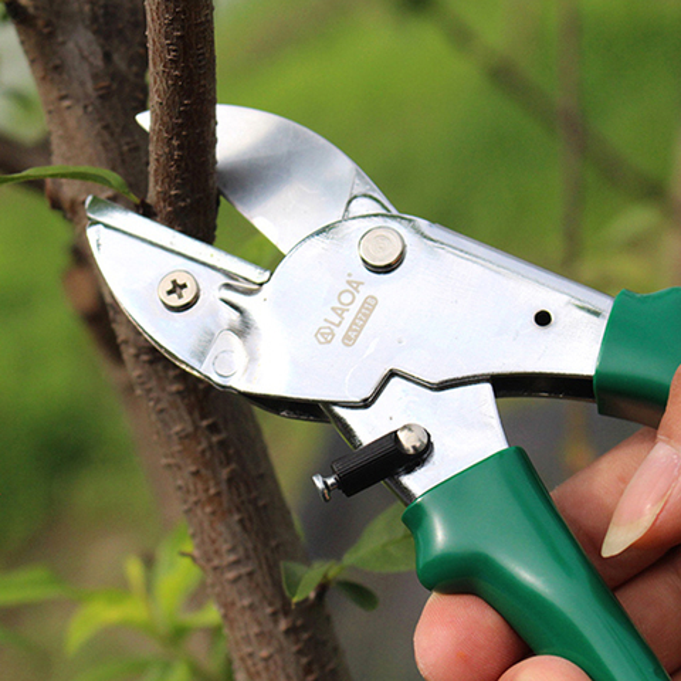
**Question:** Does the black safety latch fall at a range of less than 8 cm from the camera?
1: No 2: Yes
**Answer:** 1

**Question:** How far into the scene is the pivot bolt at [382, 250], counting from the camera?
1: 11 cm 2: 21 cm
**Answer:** 2

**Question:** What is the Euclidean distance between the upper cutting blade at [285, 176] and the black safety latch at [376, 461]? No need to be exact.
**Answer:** 6 cm

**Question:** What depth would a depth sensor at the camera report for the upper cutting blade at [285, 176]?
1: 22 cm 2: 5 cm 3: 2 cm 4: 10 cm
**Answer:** 1

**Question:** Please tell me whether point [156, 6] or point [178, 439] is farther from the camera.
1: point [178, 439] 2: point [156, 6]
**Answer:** 1

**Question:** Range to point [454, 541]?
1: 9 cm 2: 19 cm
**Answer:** 2

